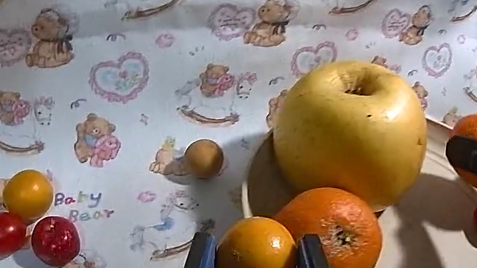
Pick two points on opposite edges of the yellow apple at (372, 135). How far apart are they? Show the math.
Physical size ~ 7.9 cm
Opposite edges: (278, 114), (425, 148)
Size in the image = sqrt((425 - 278)**2 + (148 - 114)**2) = 151 px
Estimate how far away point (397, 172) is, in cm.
16.8
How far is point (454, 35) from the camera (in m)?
0.290
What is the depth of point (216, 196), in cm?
21.6
